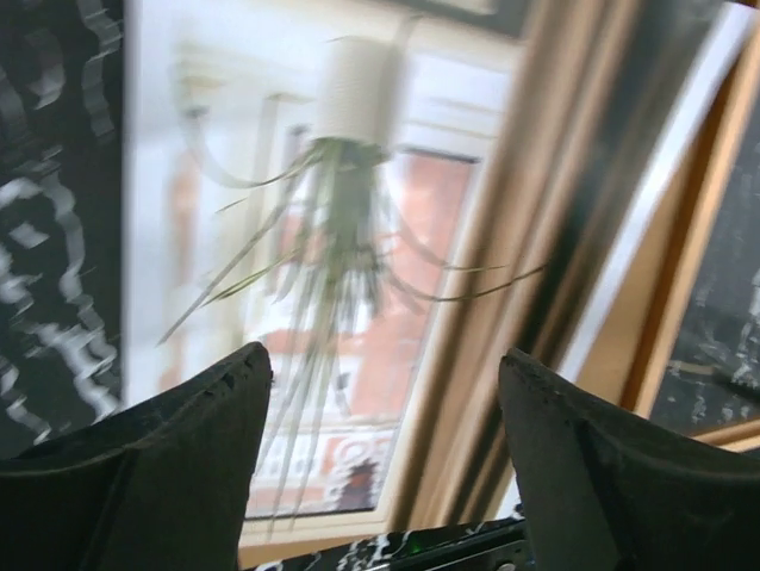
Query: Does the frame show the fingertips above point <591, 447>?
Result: yes
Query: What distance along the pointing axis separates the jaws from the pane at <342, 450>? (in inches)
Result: 2.3
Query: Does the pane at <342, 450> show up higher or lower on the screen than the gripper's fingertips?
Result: lower
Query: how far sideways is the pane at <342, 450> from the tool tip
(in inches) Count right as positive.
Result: -1.2
